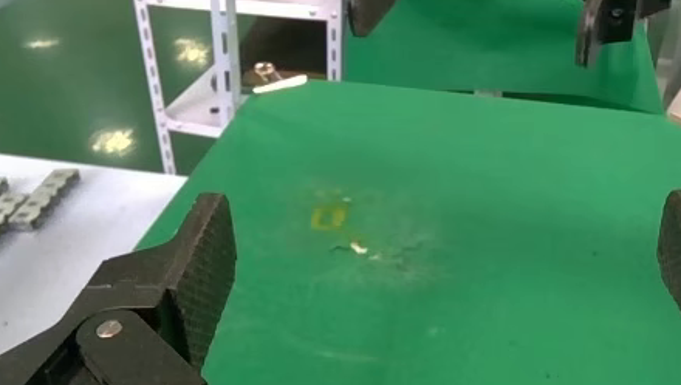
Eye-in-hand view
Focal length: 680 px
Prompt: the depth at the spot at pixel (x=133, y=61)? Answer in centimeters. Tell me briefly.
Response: 276.1 cm from the camera.

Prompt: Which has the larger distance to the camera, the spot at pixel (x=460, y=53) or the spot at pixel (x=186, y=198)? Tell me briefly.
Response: the spot at pixel (x=460, y=53)

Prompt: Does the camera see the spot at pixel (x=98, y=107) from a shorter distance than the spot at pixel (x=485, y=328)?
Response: nope

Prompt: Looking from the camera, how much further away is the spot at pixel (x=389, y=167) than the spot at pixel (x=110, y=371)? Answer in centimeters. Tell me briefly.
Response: Around 62.3 cm, I think.

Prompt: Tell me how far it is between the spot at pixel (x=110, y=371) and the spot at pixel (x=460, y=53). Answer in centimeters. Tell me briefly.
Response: My estimate is 147.6 cm.

